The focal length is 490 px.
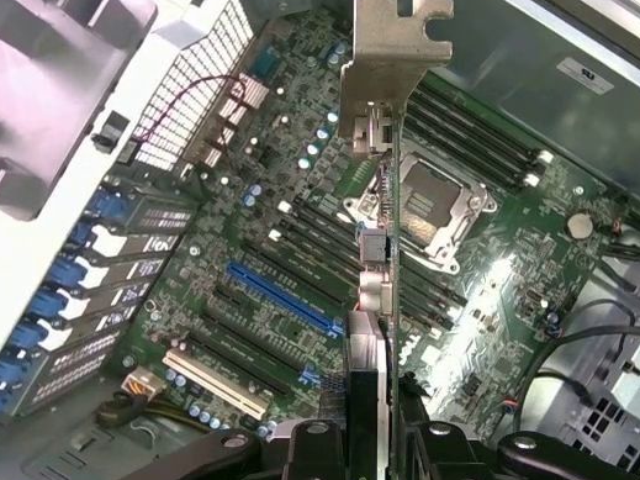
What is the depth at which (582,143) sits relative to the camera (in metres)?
0.33

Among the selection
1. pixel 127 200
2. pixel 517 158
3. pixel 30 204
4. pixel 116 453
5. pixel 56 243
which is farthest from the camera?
pixel 30 204

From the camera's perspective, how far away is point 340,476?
0.09 metres

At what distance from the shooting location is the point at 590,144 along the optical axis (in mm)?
326

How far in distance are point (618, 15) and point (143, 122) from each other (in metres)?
0.39

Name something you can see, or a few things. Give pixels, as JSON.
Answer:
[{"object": "gpu", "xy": [379, 293]}]

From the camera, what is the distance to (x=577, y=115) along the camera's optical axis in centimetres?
29.8

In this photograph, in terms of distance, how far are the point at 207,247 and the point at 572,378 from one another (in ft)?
1.01

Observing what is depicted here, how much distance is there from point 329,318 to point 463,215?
12.8 cm

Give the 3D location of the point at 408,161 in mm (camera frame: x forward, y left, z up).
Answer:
(368, -68, 60)

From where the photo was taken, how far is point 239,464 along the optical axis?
9.6 cm

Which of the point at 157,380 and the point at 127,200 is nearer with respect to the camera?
the point at 127,200

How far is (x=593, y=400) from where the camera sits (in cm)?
37.1

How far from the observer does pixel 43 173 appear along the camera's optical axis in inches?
15.84

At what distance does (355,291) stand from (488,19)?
0.21m

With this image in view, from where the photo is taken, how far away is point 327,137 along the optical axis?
1.218ft

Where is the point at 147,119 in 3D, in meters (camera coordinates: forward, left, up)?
(0.242, 0.084, 0.059)

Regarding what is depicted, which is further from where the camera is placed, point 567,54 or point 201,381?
point 201,381
